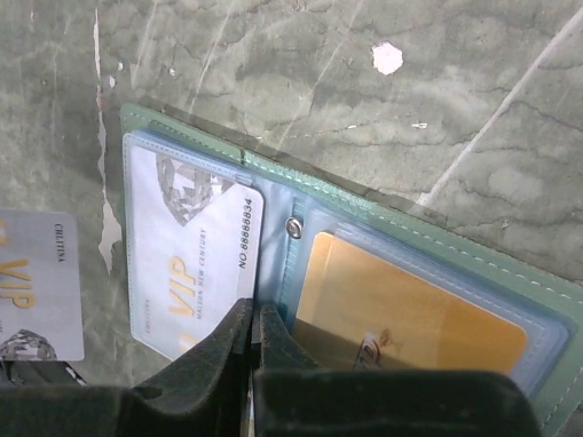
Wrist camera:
Tool tip moves 5 centimeters along its heading. Still short of the white card located at (21, 251) afterwards?
No
distance left right from fingers to the card holder located at (576, 328)? Use cm. Just the number. Positive means left.
-6.7
which way to nudge the arm for the white card located at (21, 251), left or right
left
